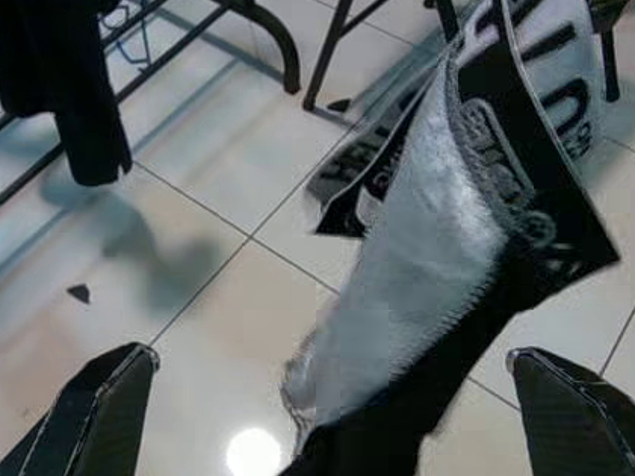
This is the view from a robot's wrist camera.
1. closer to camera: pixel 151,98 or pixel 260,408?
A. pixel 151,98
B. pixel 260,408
B
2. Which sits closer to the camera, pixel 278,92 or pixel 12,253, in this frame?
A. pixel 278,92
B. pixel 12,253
B
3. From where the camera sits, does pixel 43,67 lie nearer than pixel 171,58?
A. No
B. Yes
B
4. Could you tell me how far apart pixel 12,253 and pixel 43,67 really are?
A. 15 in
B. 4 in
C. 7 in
A
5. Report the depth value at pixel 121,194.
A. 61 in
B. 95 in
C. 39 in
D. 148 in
C
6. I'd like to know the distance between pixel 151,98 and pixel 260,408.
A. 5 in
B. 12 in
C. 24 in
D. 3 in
C
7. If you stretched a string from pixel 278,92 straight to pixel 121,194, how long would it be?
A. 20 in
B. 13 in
B
